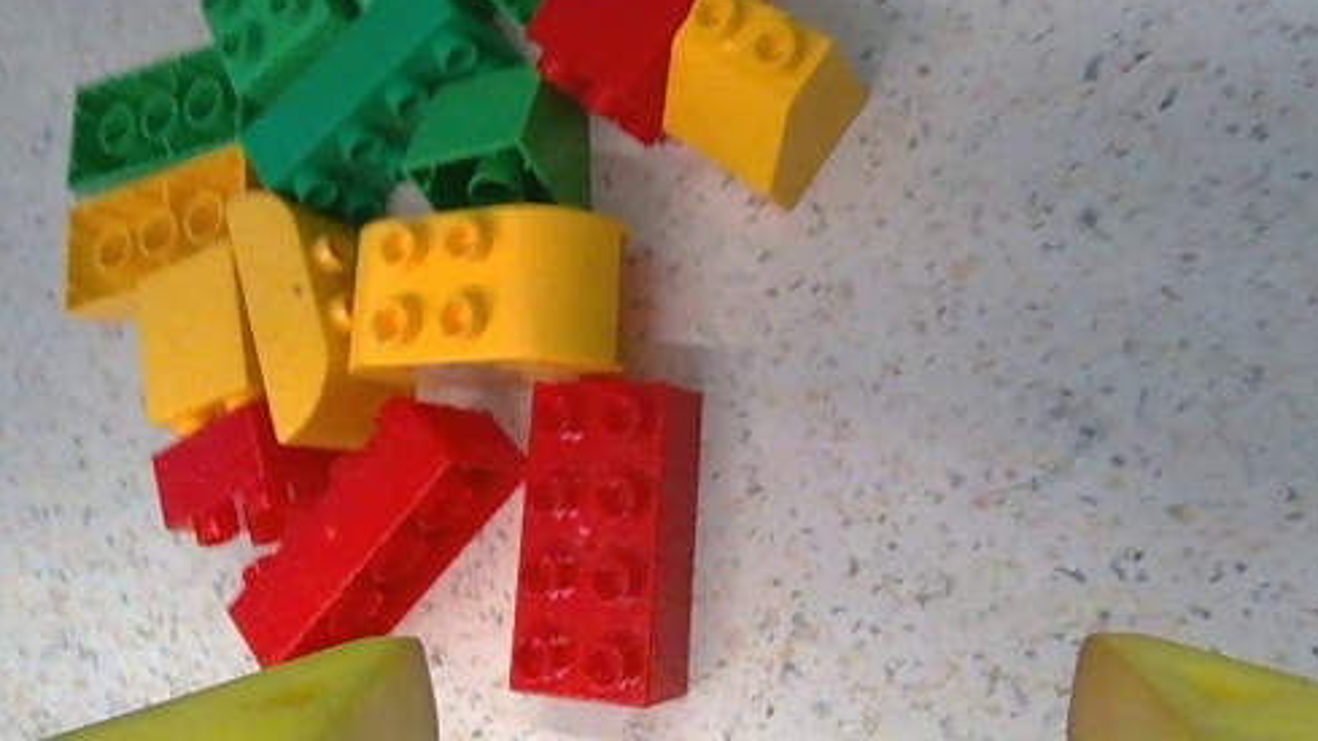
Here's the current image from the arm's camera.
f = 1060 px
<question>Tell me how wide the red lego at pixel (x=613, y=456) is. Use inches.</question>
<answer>1.4</answer>
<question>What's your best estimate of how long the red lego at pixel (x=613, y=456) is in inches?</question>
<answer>2.4</answer>
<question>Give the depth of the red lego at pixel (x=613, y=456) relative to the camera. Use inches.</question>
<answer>8.5</answer>
